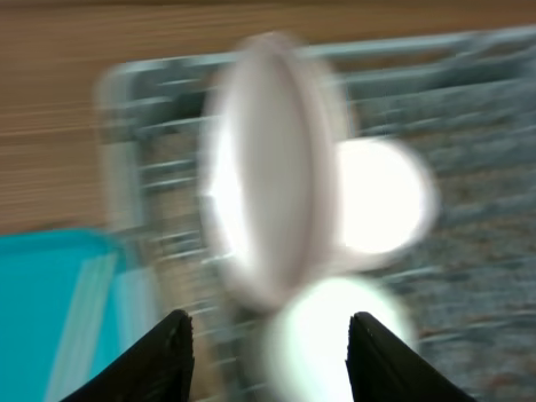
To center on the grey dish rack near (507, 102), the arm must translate right.
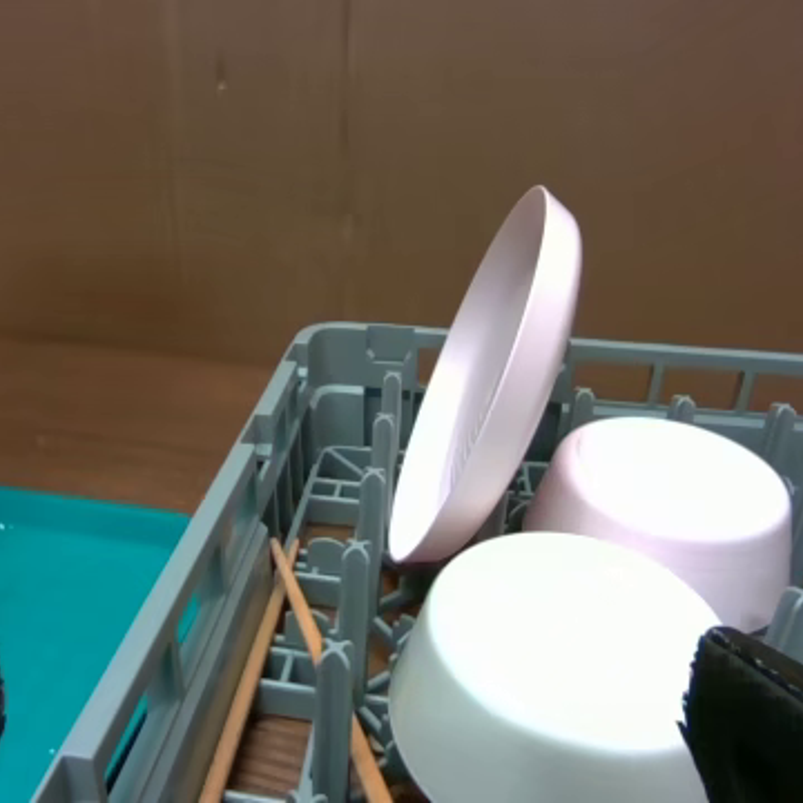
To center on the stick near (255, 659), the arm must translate left.
